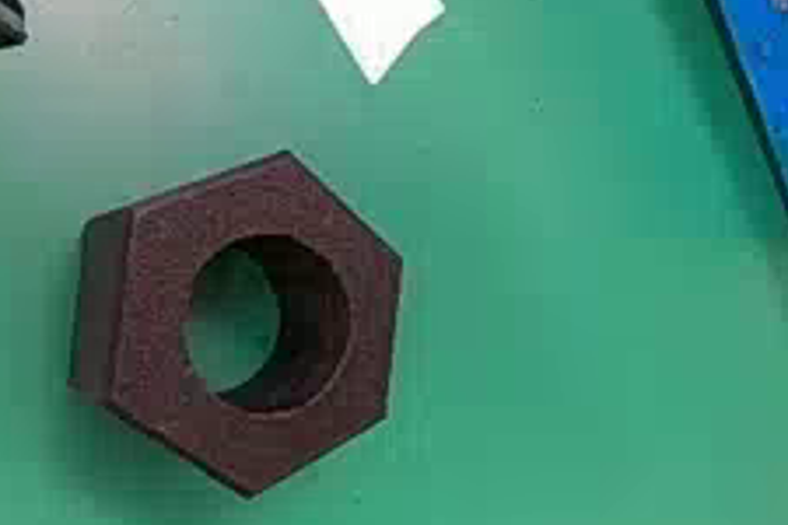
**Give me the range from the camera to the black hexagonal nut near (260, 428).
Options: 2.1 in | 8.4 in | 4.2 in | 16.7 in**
8.4 in

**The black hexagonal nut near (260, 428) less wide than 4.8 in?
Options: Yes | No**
Yes

